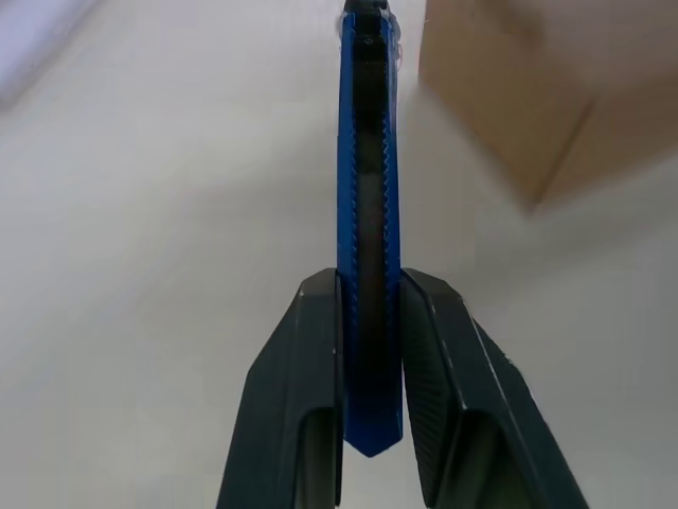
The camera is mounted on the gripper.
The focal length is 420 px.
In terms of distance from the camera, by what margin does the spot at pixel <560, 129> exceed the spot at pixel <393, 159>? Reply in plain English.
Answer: Looks like 3.8 centimetres.
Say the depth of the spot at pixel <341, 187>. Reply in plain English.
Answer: I'd say 10.0 centimetres.
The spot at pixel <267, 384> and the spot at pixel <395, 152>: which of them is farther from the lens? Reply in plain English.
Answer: The spot at pixel <395, 152> is the farther one.
